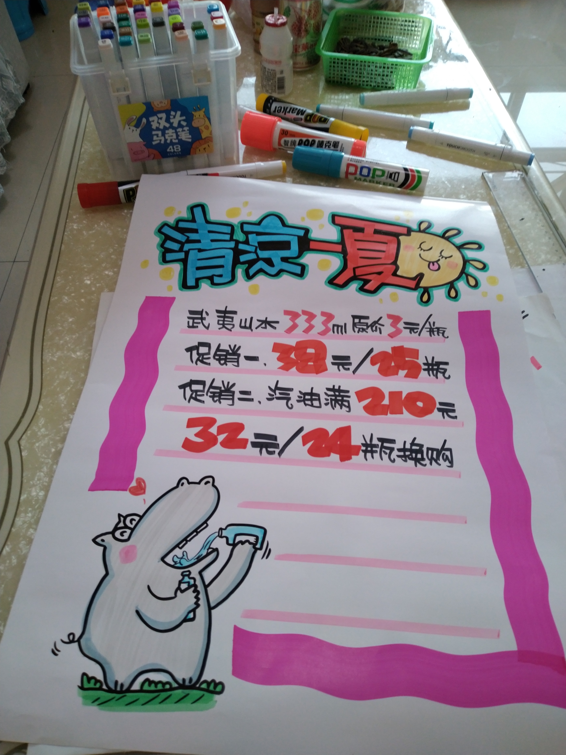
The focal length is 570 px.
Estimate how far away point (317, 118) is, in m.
0.730
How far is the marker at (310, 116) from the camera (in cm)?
74.2
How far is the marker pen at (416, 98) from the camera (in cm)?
77.8
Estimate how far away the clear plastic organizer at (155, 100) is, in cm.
66.3
